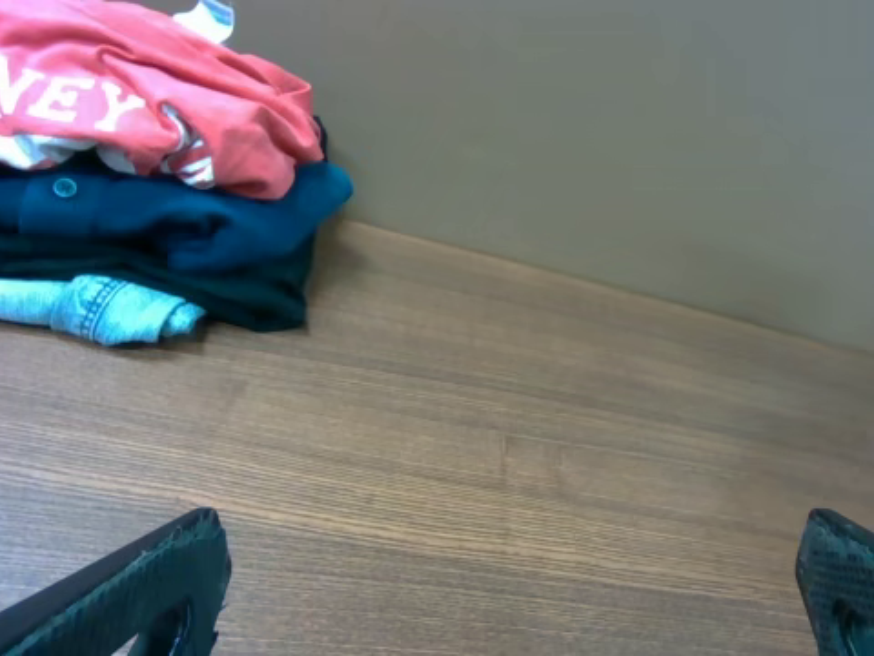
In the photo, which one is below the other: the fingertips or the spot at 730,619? the spot at 730,619
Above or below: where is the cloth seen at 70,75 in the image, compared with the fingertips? above
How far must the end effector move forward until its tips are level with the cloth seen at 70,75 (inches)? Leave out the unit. 12.0
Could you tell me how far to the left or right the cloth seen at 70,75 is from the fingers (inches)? left by 10.4
